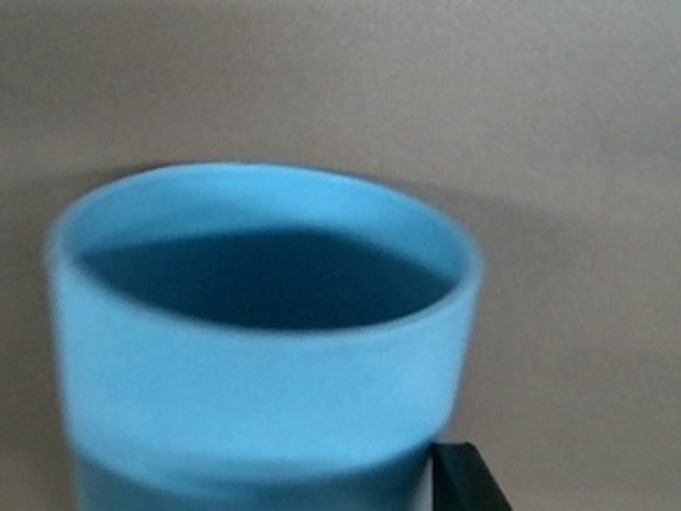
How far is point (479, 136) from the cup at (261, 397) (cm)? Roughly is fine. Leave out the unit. 8
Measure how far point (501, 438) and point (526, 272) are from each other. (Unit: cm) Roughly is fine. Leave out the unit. 4
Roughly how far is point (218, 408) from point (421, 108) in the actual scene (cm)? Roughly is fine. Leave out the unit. 8
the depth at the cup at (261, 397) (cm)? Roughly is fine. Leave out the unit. 14
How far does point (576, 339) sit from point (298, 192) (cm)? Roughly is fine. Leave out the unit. 8
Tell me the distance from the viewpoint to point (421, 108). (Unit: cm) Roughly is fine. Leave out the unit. 19
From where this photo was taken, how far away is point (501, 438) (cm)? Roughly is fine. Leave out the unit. 22
